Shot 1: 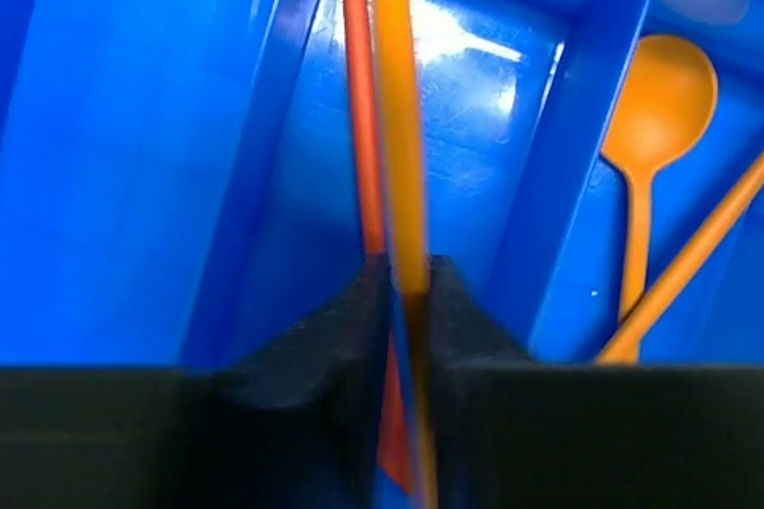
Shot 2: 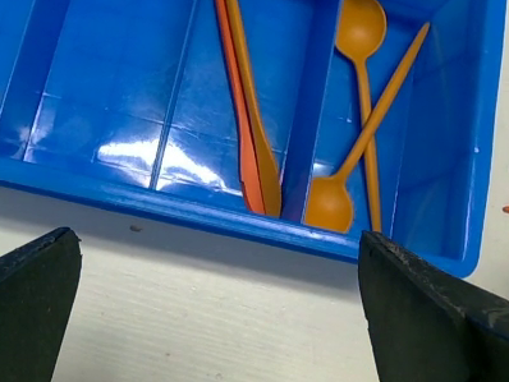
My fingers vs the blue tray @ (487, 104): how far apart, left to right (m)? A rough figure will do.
Right by 0.15 metres.
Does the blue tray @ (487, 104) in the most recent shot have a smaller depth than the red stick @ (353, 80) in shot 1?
No.
